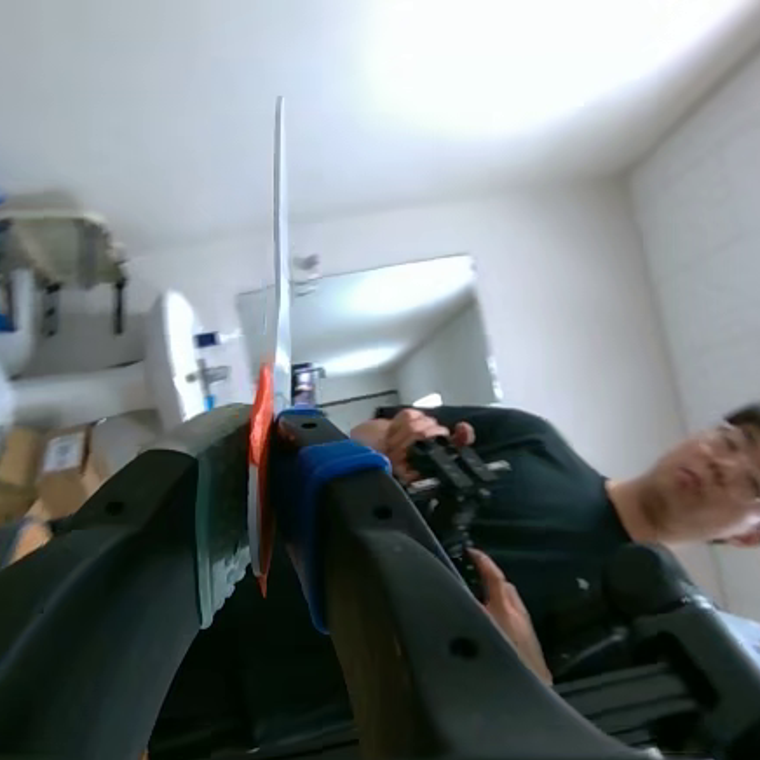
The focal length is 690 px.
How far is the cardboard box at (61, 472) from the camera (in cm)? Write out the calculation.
True size ~ 18.8 cm
Endpoints: (37, 481), (98, 461)
Size in the image = sqrt((98 - 37)**2 + (481 - 461)**2) = 64 px
Distance from the camera = focal length * true size / size in the image = 690 * 18.8 / 64 = 202.7 cm
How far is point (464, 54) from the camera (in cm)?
154.8
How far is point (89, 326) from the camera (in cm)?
231.7
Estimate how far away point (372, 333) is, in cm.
275.0
